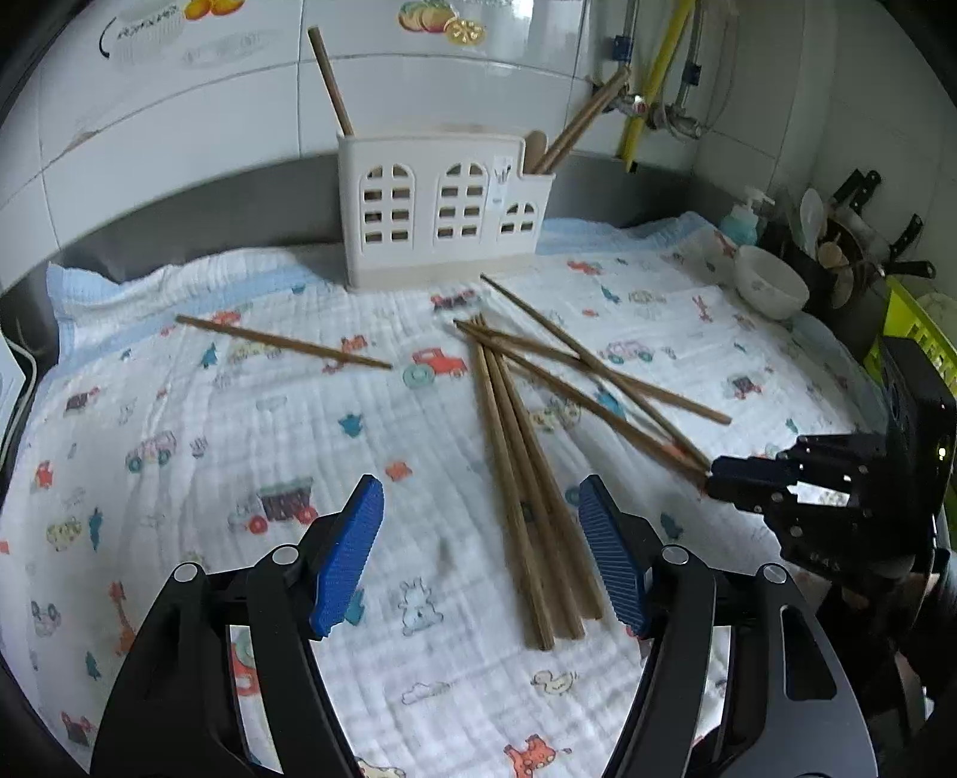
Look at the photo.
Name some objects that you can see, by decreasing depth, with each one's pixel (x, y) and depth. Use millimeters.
- soap pump bottle: [740, 225]; 428 mm
- white bowl: [765, 281]; 418 mm
- white plastic utensil holder: [418, 209]; 271 mm

